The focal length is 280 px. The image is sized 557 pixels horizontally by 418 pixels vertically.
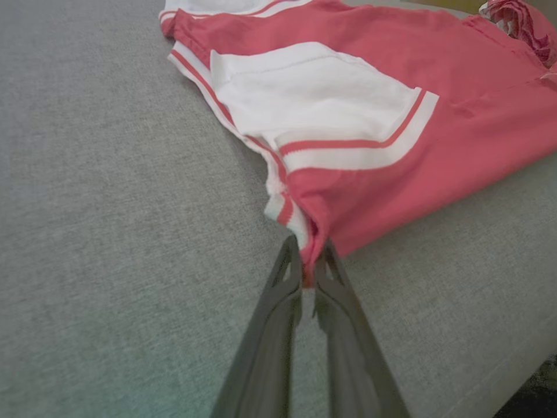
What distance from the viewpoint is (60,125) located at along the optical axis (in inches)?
6.20

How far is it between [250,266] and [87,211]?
7.5 cm

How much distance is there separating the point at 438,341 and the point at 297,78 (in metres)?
0.170

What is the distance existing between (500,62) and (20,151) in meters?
0.410

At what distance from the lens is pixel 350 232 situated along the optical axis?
12.0 cm

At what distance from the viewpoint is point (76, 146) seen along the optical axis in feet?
0.494

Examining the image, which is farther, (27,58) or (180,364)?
(27,58)

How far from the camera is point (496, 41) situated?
13.20 inches

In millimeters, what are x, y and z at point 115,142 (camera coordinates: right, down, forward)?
(-84, -34, 155)

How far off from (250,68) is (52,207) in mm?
135

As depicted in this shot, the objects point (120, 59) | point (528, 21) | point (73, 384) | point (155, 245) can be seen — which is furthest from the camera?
point (528, 21)

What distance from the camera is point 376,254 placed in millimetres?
141

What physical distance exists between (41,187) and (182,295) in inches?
3.29

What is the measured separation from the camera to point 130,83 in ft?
0.605

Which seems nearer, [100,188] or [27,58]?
[100,188]

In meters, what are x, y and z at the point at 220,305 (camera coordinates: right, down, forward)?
(-0.023, 0.040, 0.117)

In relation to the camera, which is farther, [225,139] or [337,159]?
[225,139]

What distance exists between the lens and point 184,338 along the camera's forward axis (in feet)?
0.356

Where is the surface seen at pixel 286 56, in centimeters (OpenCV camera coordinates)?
(0.6, -10.5, 19.8)

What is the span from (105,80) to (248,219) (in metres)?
0.131

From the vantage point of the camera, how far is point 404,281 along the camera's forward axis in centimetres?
13.5

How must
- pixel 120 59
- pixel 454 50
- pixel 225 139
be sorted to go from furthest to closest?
pixel 454 50 > pixel 120 59 > pixel 225 139

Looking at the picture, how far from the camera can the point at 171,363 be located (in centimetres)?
10.4
